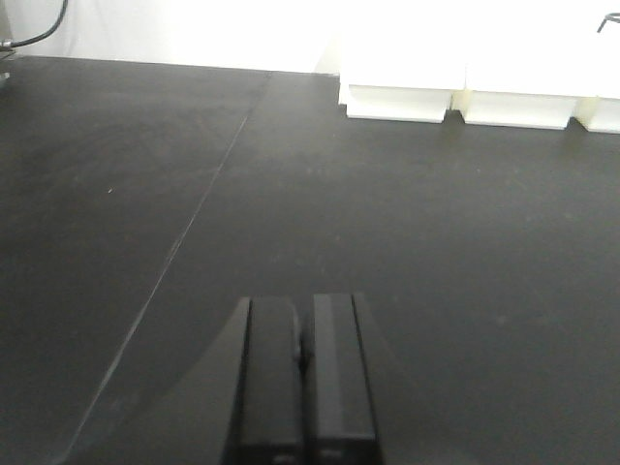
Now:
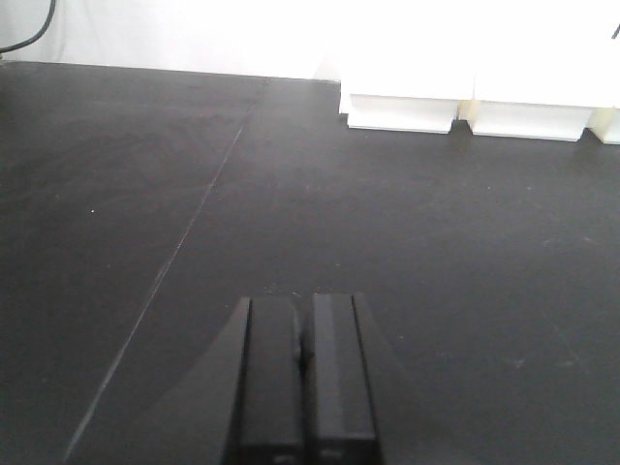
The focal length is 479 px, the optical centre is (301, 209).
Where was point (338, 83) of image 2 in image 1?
[337, 77]
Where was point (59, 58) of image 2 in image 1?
[71, 53]
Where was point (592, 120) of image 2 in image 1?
[577, 109]
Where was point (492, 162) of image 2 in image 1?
[482, 148]
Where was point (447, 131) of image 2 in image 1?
[440, 120]
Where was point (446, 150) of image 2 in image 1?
[439, 138]
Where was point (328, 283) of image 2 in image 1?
[327, 252]
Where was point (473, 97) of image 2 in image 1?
[465, 87]
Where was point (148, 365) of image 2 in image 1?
[166, 319]
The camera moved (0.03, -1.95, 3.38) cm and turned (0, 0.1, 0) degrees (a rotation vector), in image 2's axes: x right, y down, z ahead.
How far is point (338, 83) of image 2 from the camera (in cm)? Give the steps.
Same point in image 1: (337, 77)
Lens distortion: small
Without the rotation = (337, 77) rotated by (0, -0.1, 0) degrees = (336, 77)
Shift in y = 77 - 83 = -6 px, too small to triangulate
Estimated depth ~ 76.8 cm
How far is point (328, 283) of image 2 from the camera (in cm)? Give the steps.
Same point in image 1: (327, 252)
Lens distortion: small
Without the rotation = (327, 252) rotated by (0, -0.1, 0) degrees = (326, 252)
Shift in y = 252 - 283 = -31 px
Pixels from centre = 252 - 209 = 43 px
Depth = (focal length * move down - pixels from centre * move ahead) / shift = (479 * (-1.95) - 43 * 3.38) / (-31) = (-934.05 - 145.34) / (-31) = -1079.39 / (-31) = 34.8 cm
